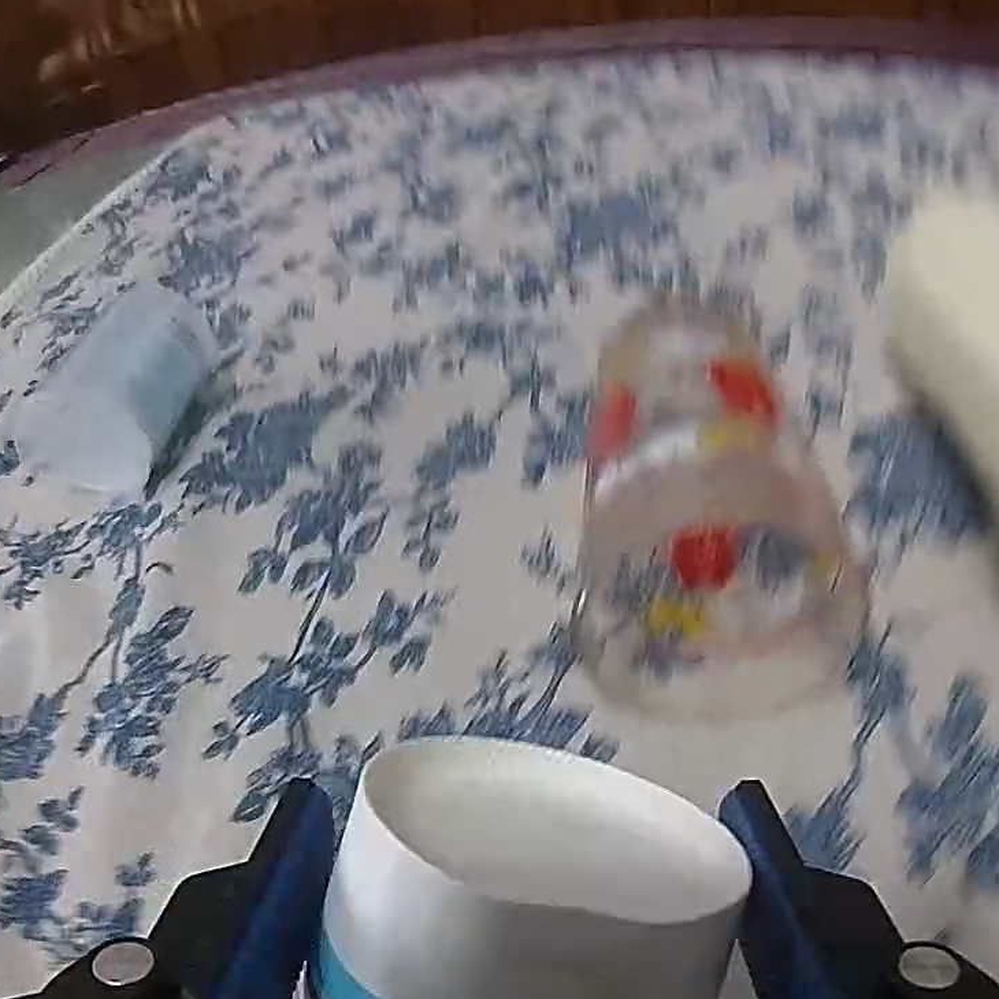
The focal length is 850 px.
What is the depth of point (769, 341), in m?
0.298
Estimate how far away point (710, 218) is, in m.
0.367
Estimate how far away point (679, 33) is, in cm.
96.8
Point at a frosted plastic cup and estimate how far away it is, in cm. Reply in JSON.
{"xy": [723, 586], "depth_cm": 22.2}
